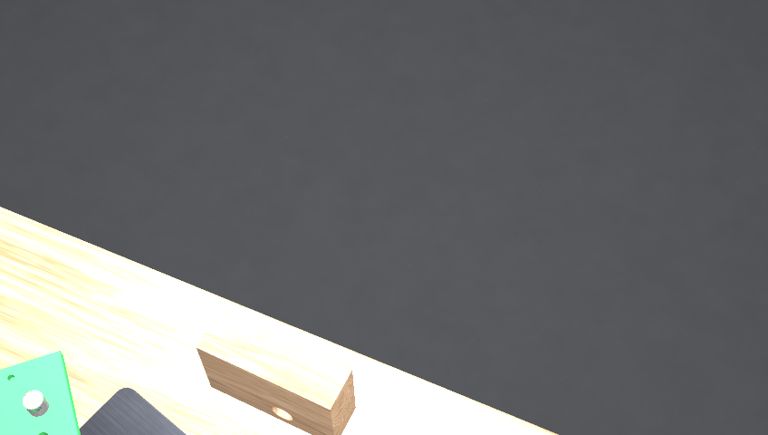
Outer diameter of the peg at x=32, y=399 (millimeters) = 17
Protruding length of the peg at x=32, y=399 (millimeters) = 16
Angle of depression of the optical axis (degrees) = 58
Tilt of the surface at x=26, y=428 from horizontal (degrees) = 0
